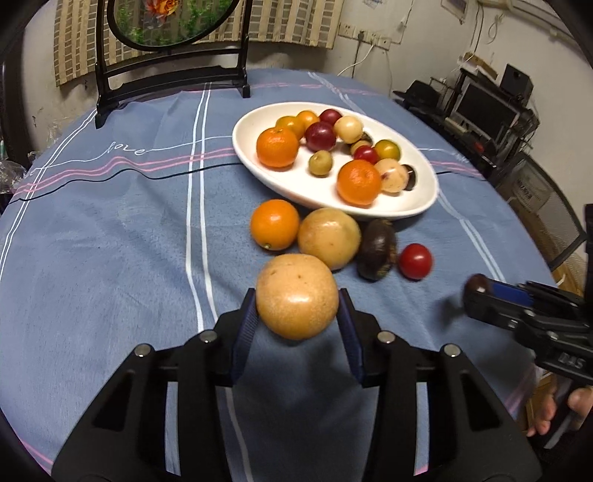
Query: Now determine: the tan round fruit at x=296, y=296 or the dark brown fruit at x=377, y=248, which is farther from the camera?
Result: the dark brown fruit
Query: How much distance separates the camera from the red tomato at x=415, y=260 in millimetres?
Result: around 167 millimetres
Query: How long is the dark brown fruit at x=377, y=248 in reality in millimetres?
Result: around 50 millimetres
